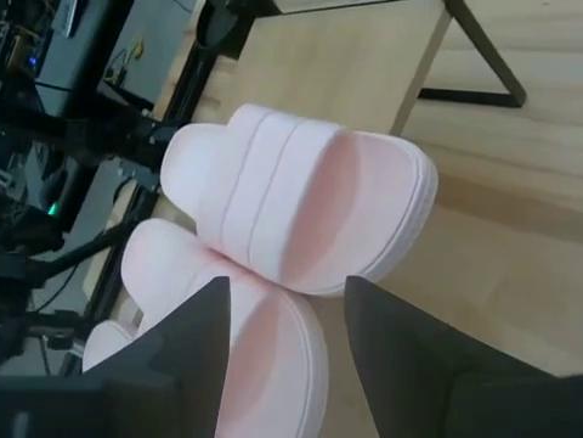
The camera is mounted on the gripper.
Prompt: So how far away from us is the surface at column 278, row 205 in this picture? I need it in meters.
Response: 0.212 m

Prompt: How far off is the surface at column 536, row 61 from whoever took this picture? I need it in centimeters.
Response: 34.2 cm

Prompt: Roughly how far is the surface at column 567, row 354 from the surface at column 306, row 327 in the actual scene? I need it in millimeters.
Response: 188 mm

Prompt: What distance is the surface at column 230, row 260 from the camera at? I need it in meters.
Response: 0.250 m

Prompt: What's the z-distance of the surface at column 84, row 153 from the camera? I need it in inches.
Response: 24.5 in

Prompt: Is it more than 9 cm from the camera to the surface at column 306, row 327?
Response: yep

